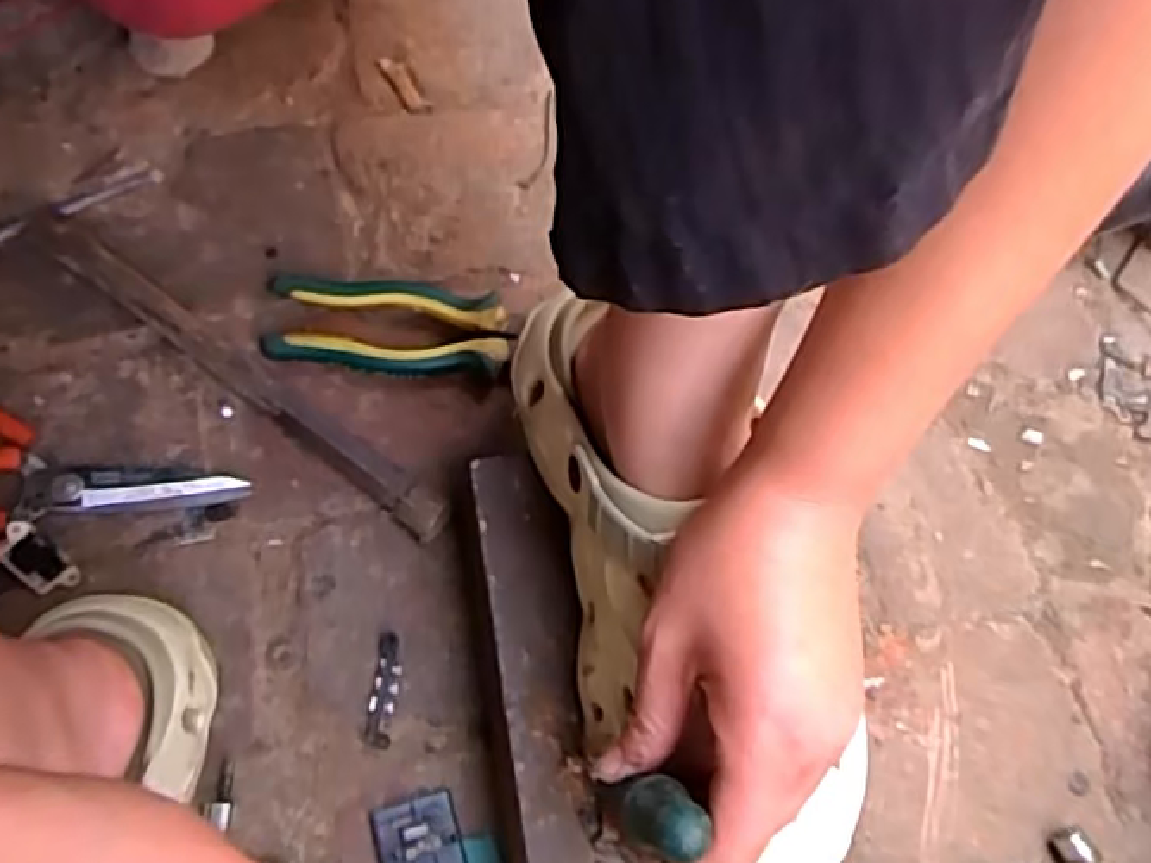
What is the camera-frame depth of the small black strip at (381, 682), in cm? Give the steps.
Edges: (393, 631), (374, 747)
Physical size parallel to the image plane ≈ 5.6 cm
Apparent size = √((393 − 374)² + (747 − 631)²) = 118 px
Focal length ≈ 990 px
Depth = focal length × physical size ÷ apparent size = 990 × 5.6 ÷ 118 = 47.0 cm
